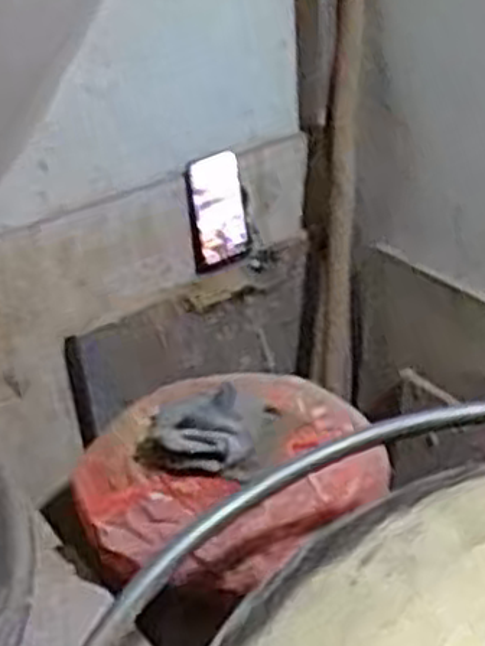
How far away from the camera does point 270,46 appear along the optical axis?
51.91 inches

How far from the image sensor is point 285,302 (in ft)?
4.549

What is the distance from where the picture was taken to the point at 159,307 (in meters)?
1.316

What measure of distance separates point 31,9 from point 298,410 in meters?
0.546

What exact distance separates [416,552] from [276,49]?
810 mm

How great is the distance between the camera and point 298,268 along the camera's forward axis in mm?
1386

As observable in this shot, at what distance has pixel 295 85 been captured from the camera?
53.82 inches

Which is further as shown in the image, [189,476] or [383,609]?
[189,476]

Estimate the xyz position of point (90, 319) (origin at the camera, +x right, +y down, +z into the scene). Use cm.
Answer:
(-20.0, -0.6, 127.3)

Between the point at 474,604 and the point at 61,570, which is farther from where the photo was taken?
the point at 61,570

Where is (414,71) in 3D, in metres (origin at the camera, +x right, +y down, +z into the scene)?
(0.241, -0.351, 1.329)

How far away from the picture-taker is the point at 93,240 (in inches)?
48.94

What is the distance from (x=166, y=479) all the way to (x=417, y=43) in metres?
0.693

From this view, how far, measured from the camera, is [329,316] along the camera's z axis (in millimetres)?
1413

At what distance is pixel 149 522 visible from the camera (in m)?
1.007

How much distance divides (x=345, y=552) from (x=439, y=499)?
0.092 meters

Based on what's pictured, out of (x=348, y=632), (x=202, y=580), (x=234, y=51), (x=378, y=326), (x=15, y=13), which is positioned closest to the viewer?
(x=348, y=632)

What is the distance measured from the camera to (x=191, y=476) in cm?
102.2

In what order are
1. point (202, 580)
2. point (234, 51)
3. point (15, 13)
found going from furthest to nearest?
point (234, 51)
point (15, 13)
point (202, 580)

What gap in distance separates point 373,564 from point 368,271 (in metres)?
0.724

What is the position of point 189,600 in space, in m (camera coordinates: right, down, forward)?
(-0.049, 0.255, 0.931)

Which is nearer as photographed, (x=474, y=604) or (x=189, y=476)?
(x=474, y=604)

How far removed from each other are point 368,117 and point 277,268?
254 millimetres
